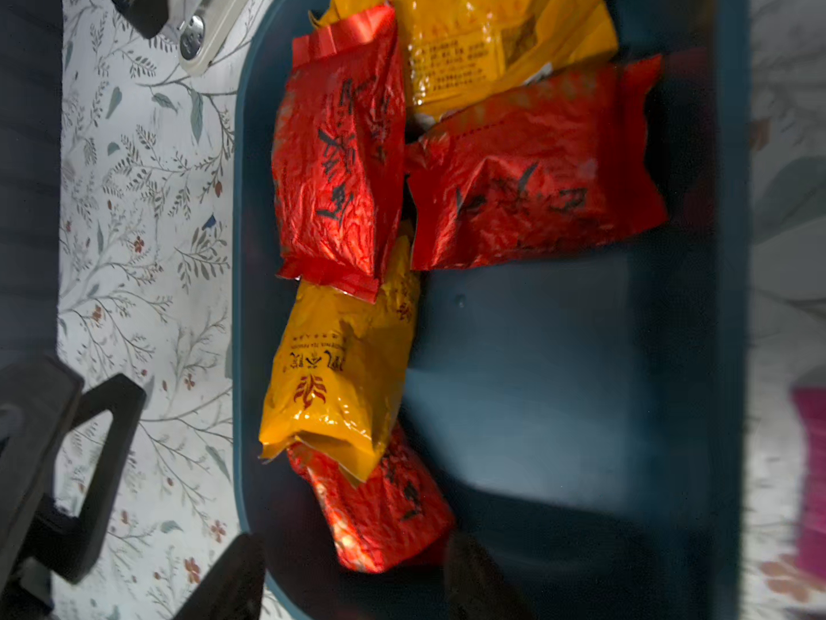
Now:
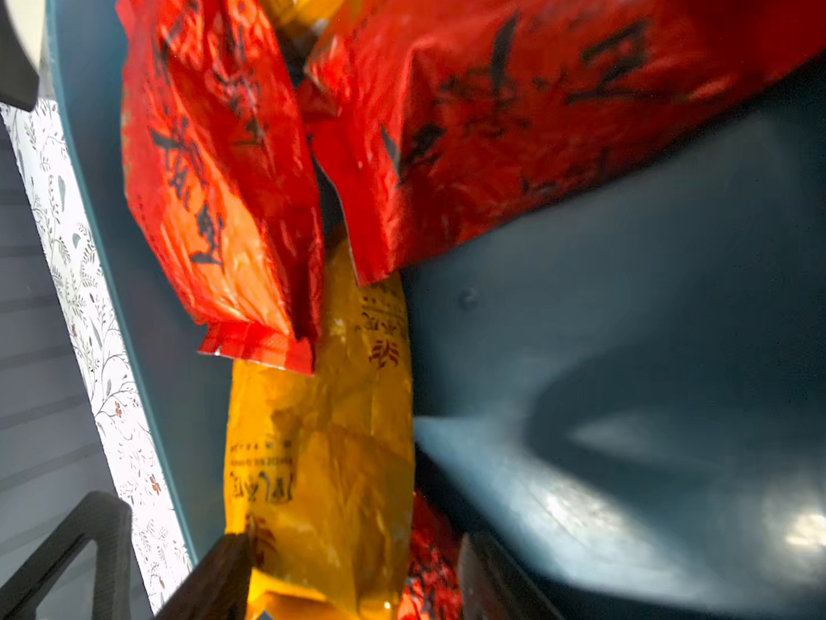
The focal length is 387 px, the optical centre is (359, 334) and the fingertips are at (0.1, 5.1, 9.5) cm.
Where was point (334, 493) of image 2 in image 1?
[367, 375]
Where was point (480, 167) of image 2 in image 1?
[498, 226]
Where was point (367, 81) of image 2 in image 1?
[457, 162]
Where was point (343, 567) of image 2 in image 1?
[367, 417]
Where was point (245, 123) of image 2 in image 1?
[376, 147]
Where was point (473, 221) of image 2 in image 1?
[485, 255]
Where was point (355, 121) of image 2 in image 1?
[442, 178]
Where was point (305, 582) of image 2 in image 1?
[337, 423]
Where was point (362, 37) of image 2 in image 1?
[462, 140]
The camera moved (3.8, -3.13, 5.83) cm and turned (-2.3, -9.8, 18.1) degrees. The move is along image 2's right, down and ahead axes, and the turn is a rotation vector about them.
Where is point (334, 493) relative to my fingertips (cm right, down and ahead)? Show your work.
Same point in image 1: (367, 375)
Lens distortion: small
With the camera's turn undone = (367, 375) rotated by (2.3, 9.8, -18.1) degrees = (443, 345)
Shift in y = 345 - 493 = -148 px
Pixels from centre = 345 - 334 = 11 px
Depth = (focal length * move down - pixels from centre * move ahead) / shift = (387 * (-3.13) - 11 * 5.83) / (-148) = (-1211.31 - 64.13) / (-148) = -1275.44 / (-148) = 8.6 cm
Right of the camera ~ -0.5 cm
Down from the camera ~ 3.3 cm
Offset = (right, down, depth) - fingertips = (-0.5, 3.3, 8.6) - (0.1, 5.1, 9.5) = (-0.6, -1.8, -0.9) cm
Would the fingertips close on that exact spot? no
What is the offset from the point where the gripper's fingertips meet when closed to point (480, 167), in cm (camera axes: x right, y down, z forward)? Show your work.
Same point in image 1: (498, 226)
Lens distortion: small, but non-square pixels can throw off triangulation
Depth by eye ~ 8.1 cm
Right of the camera ~ 2.5 cm
Down from the camera ~ -3.3 cm
Offset = (right, down, depth) - fingertips = (2.5, -3.3, 8.1) - (0.1, 5.1, 9.5) = (2.4, -8.4, -1.4) cm
Would the fingertips close on that exact spot? no
